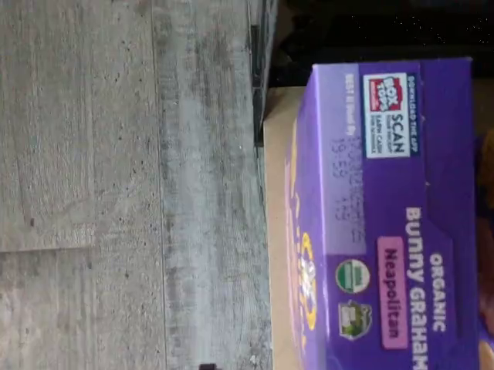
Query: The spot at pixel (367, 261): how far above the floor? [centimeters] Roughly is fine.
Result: Its height is 28 centimetres.
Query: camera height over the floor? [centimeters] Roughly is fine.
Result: It's 41 centimetres up.
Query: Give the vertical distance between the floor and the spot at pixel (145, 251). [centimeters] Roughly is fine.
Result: It's 0 centimetres up.
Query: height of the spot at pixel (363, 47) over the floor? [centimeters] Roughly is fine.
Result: It's 12 centimetres up.
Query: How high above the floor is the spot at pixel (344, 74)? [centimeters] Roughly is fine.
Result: It's 28 centimetres up.
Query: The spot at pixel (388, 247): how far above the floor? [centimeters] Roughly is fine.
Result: Its height is 28 centimetres.
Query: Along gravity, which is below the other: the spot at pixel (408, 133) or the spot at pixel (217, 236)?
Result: It's the spot at pixel (217, 236).
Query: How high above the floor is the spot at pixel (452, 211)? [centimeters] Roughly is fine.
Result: Its height is 28 centimetres.
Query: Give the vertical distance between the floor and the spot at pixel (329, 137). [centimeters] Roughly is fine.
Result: It's 27 centimetres up.
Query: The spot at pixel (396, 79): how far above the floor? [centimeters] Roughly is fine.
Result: It's 28 centimetres up.
